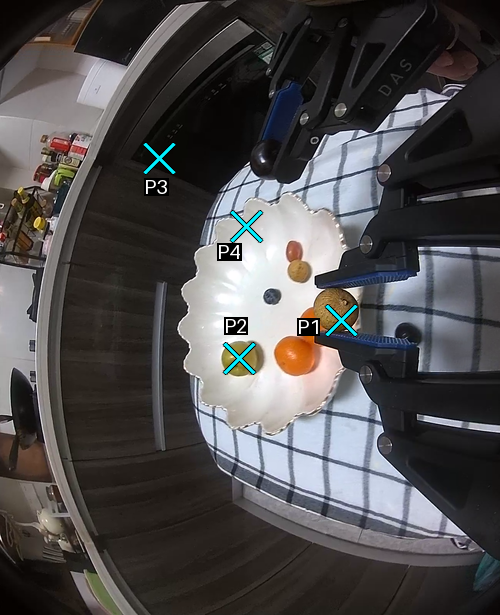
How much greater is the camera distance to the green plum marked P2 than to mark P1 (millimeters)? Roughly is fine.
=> 190 mm
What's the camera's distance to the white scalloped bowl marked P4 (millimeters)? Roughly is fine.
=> 317 mm
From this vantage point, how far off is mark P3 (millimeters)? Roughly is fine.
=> 622 mm
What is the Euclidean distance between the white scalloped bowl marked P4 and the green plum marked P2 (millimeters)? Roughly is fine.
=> 180 mm
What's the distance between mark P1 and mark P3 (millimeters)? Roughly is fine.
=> 822 mm
